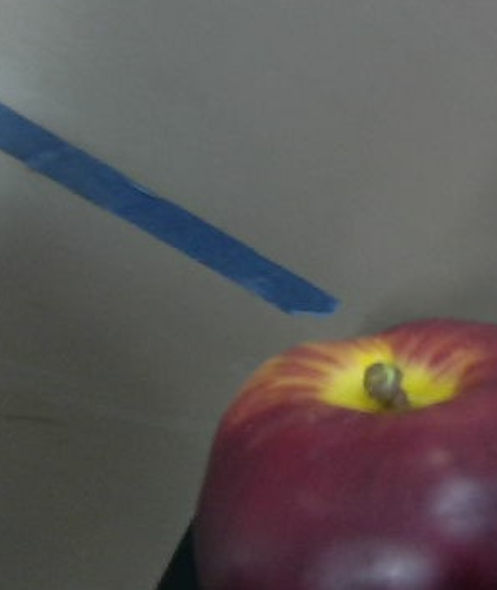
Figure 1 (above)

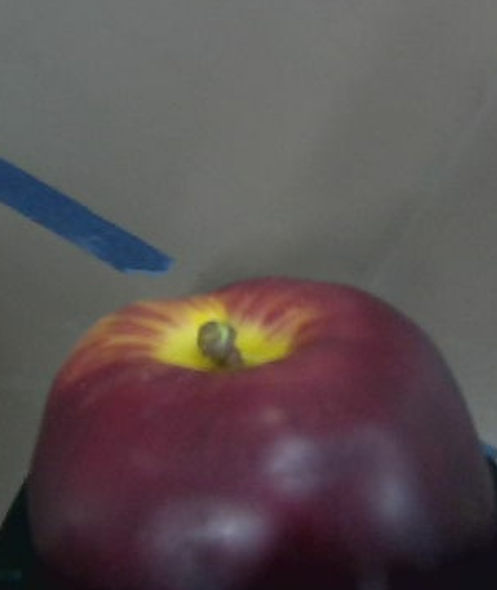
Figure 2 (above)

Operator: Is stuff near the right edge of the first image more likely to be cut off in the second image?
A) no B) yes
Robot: A)
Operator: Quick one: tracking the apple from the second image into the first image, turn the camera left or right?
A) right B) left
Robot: A)
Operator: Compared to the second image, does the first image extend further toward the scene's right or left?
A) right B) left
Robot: B)
